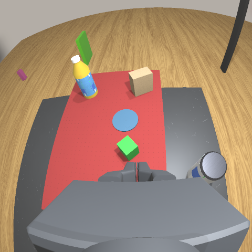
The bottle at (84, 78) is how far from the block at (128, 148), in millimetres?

Roughly 292 mm.

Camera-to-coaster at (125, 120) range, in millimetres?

Roughly 484 mm.

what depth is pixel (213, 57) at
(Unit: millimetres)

Roughly 1613 mm.

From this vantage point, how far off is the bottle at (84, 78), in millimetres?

Roughly 478 mm.

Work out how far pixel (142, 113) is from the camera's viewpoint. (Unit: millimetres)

Roughly 494 mm.

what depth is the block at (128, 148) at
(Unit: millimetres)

Roughly 378 mm.

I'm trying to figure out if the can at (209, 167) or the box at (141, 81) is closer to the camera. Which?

The can.

